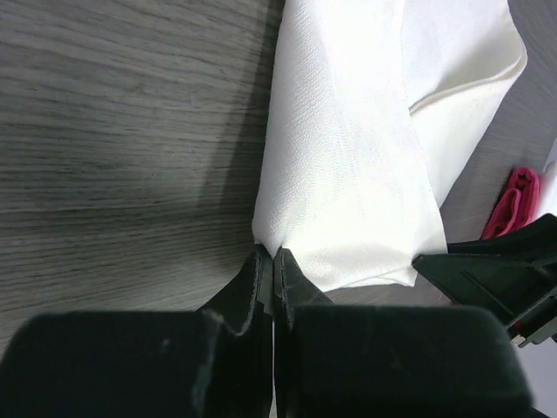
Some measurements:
Prompt: Is the large cream-white cloth napkin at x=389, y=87 left or right of the gripper, and by how much, in m?
Response: Right by 0.068 metres.

Prompt: How far in the gripper's pointing direction does the large cream-white cloth napkin lie beyond the fingertips, in m?
Response: About 0.098 metres.

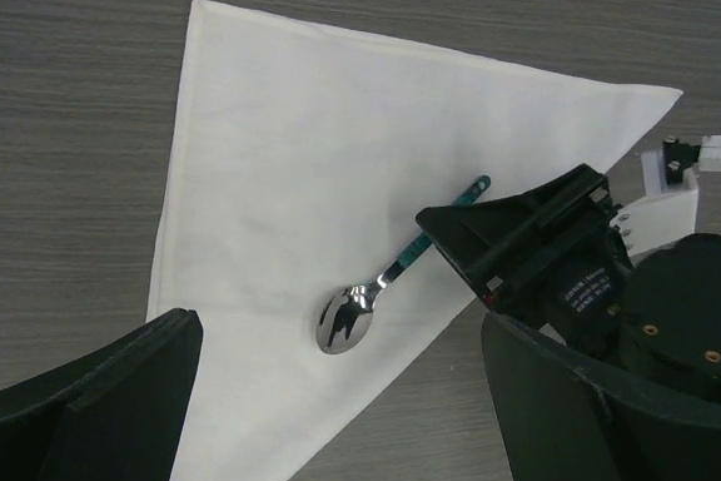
Prompt: Is the teal handle left or right of the gripper, and by how much, in m?
Response: Right by 0.057 metres.

Prompt: How far in the gripper's pointing direction does the small teal-handled spoon lie beyond the fingertips, in m?
Response: About 0.138 metres.

